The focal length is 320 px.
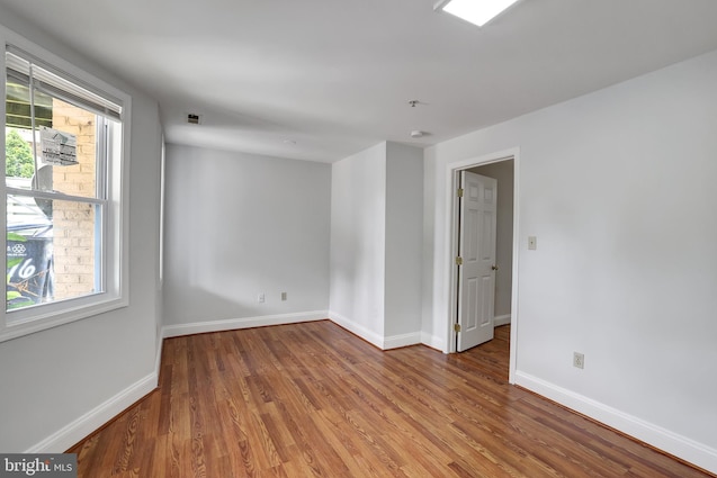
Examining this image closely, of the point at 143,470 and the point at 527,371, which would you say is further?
the point at 527,371

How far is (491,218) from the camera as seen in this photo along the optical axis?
4.02 meters

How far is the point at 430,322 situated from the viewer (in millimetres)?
3858

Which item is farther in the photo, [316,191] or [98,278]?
[316,191]

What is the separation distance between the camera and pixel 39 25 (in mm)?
1709

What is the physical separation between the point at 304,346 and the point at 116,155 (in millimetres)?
2623

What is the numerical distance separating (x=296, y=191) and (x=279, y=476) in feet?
11.9

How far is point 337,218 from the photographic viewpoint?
4848 mm

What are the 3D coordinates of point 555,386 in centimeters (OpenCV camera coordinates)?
(159, 119, 259)

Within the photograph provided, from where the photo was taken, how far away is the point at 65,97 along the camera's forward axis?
1.96 m

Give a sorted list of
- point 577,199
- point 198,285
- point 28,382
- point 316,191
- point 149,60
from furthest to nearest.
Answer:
point 316,191 > point 198,285 > point 577,199 > point 149,60 > point 28,382

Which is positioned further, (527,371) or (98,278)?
(527,371)

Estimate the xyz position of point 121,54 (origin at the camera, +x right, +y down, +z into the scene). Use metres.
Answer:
(-1.46, -1.13, 1.97)

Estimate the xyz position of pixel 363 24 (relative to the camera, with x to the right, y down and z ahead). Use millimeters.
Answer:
(23, -1092, 1628)

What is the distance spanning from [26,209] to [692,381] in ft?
13.0

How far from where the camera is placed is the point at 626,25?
62.9 inches

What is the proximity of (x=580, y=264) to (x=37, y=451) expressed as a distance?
143 inches

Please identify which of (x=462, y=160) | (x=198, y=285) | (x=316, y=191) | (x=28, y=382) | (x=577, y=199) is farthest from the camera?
(x=316, y=191)

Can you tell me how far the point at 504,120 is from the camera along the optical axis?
2.97m

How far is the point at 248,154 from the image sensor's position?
440cm

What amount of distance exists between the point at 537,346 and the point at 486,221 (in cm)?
167

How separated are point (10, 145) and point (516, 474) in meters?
3.24

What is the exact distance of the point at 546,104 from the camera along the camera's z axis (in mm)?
2583
